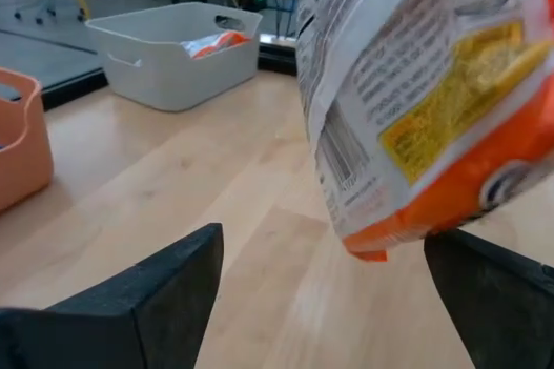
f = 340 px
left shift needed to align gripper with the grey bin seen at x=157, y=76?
Yes
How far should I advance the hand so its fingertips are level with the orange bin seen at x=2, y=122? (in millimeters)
195
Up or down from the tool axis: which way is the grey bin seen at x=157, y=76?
up
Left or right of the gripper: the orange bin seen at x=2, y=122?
left
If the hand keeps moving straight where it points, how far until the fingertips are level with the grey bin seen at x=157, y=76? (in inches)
11.5
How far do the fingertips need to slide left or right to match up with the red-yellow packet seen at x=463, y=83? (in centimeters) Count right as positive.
2.1
